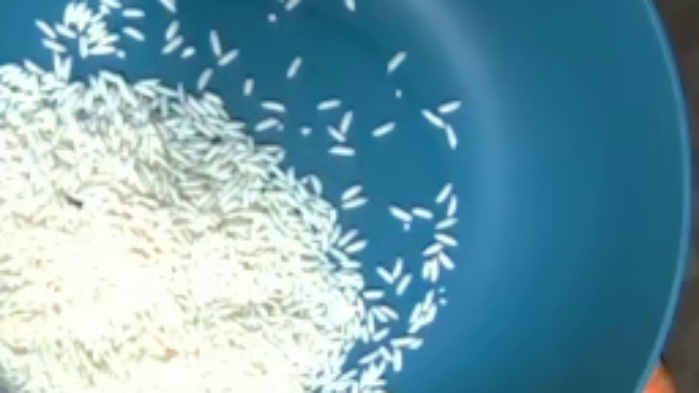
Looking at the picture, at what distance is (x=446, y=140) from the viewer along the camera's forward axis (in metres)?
0.256

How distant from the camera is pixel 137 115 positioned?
0.755 ft

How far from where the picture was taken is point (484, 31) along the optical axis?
24.5cm

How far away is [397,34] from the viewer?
0.249 meters

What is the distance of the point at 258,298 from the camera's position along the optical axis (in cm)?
24.0

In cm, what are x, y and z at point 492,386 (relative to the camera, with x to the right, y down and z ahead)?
(3.8, 5.1, 24.7)

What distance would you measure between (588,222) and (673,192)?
2.2 centimetres

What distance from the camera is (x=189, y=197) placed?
0.233 m

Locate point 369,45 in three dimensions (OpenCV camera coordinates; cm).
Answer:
(0.4, -4.0, 24.9)

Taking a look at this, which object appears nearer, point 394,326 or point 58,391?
point 58,391

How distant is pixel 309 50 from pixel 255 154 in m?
0.031

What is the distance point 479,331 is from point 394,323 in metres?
0.023

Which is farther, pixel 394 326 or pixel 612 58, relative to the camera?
pixel 394 326

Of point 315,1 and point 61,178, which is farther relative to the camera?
point 315,1

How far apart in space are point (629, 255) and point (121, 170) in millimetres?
128

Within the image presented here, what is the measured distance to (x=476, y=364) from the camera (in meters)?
0.252

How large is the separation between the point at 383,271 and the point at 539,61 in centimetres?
6.7

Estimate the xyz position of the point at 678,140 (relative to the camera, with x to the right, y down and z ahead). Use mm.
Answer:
(73, -12, 223)

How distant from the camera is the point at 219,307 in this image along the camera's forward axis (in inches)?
9.29

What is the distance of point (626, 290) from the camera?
23.2 centimetres

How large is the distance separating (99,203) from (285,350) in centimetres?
6.5
